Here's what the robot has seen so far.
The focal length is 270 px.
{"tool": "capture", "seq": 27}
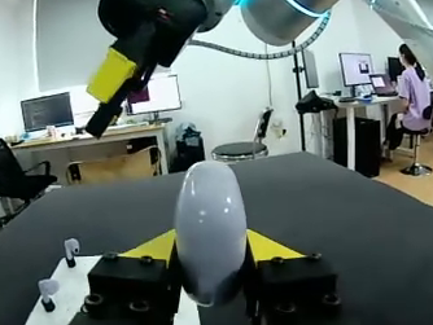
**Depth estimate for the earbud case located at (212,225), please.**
Approx. 0.09 meters.

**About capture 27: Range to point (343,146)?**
Approx. 2.46 meters.

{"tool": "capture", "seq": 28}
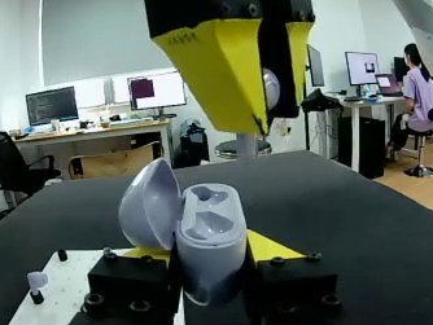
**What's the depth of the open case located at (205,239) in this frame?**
Approx. 0.08 meters.

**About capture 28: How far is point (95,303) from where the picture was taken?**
Approx. 0.06 meters.

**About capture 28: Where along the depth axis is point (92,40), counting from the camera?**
Approx. 2.57 meters.

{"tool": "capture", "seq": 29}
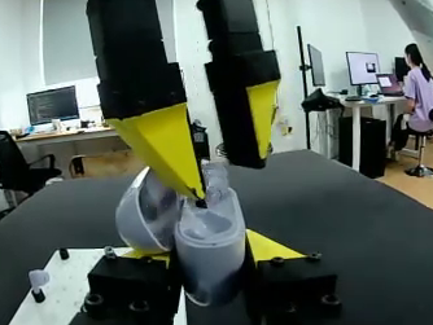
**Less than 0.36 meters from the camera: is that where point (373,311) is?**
Yes.

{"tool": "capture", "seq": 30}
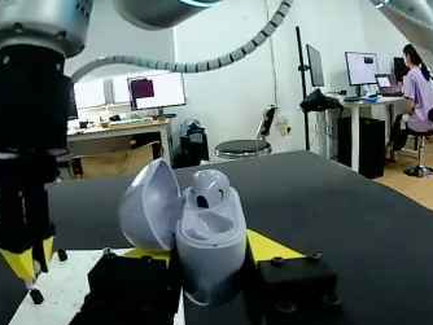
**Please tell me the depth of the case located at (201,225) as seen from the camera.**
Approx. 0.09 meters.

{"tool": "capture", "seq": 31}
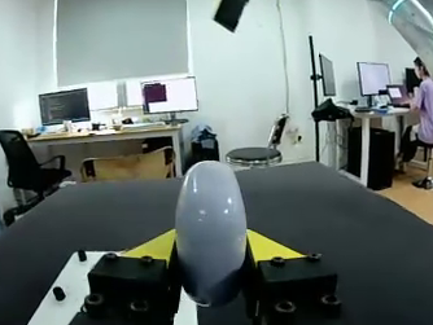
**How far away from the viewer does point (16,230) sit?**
Approx. 0.37 meters.

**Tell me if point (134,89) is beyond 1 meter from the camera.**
Yes.

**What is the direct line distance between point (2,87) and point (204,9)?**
Approx. 2.31 meters.

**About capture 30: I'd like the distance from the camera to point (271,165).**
Approx. 0.60 meters.

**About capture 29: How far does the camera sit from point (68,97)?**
Approx. 2.45 meters.

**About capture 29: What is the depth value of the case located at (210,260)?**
Approx. 0.08 meters.

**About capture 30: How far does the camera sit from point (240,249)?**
Approx. 0.09 meters.

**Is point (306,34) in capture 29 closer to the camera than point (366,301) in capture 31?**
No.

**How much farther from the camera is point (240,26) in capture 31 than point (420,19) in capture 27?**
2.32 meters.

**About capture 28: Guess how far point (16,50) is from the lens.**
Approx. 2.29 meters.

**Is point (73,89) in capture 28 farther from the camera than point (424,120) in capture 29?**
Yes.

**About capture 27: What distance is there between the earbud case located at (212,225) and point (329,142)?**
Approx. 2.92 meters.

